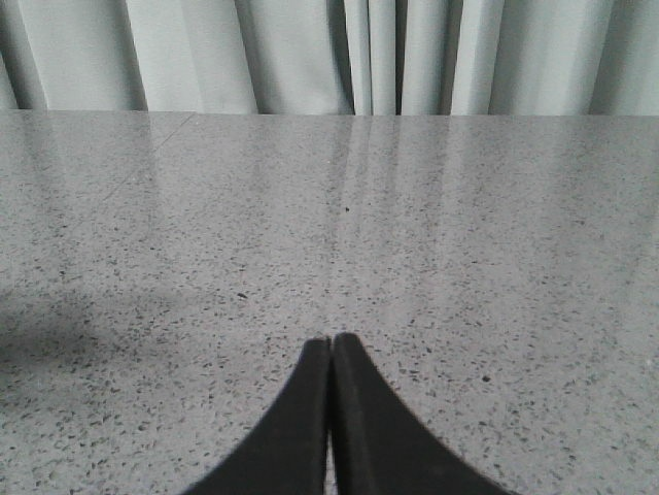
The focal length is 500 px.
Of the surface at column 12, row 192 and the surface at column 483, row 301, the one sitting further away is the surface at column 12, row 192.
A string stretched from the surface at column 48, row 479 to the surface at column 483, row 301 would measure 21 centimeters.
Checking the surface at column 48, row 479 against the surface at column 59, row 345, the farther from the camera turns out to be the surface at column 59, row 345.
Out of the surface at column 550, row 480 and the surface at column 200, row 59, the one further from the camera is the surface at column 200, row 59.
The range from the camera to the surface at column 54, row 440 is 19 centimeters.
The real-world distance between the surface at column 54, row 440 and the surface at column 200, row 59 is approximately 48 centimeters.
